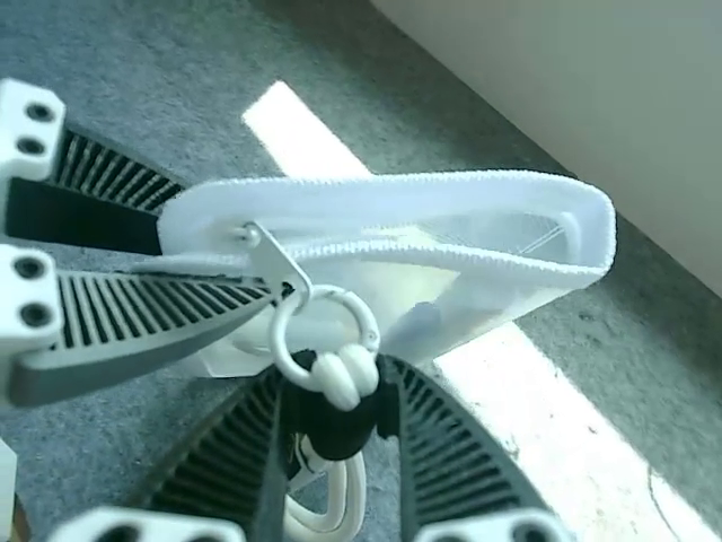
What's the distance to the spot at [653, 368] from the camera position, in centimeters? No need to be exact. About 38 centimeters.
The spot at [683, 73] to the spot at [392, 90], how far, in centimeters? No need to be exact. Close to 26 centimeters.
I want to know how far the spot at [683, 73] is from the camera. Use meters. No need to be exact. It's about 0.41 meters away.
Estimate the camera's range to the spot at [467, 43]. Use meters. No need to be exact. Approximately 0.55 meters.
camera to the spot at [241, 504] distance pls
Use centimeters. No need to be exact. 8 centimeters.
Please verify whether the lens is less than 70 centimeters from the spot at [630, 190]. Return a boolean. true
